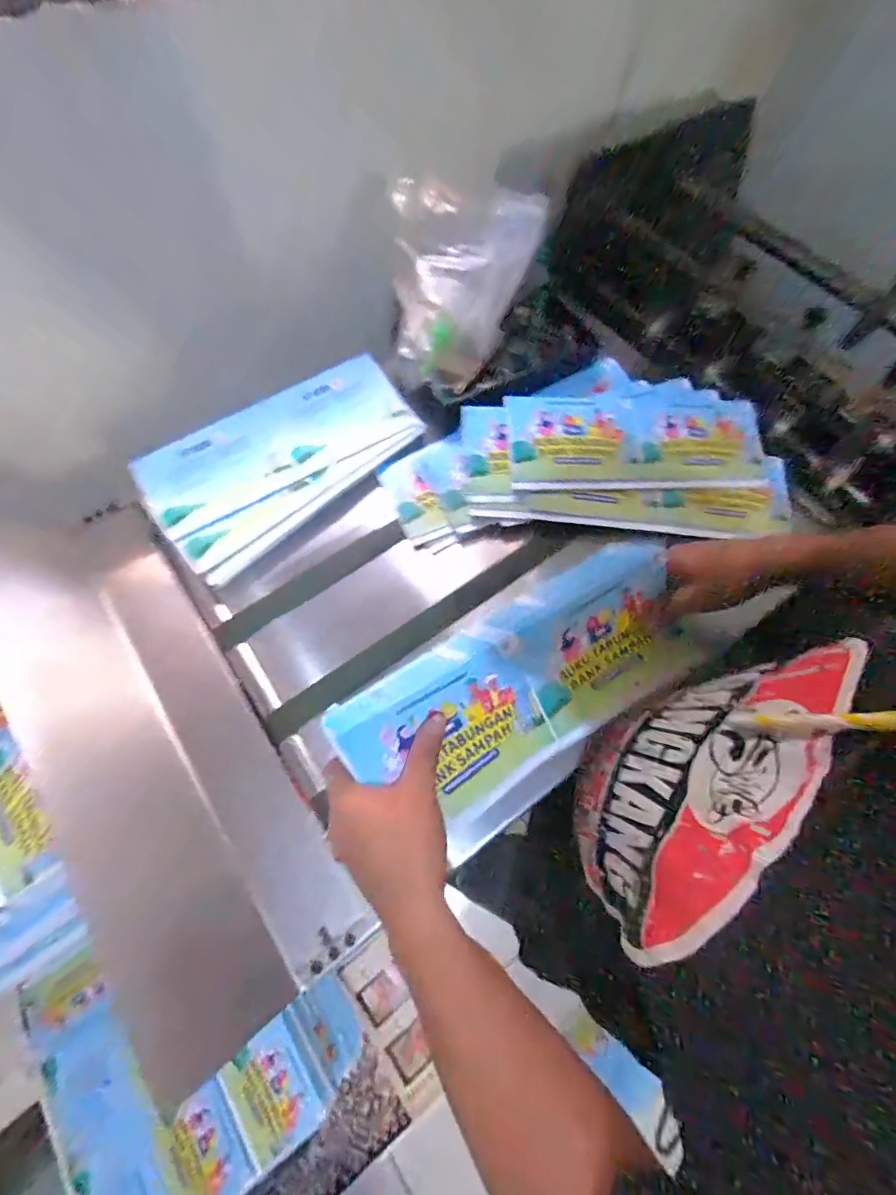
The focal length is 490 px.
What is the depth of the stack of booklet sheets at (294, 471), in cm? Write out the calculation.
Edge pixels: (163, 536), (382, 369)
Physical span ~ 32.2 cm
Span in pixels = sqrt((382 - 163)**2 + (536 - 369)**2) = 275 px
Depth = focal length * physical span / span in pixels = 490 * 32.2 / 275 = 57.4 cm
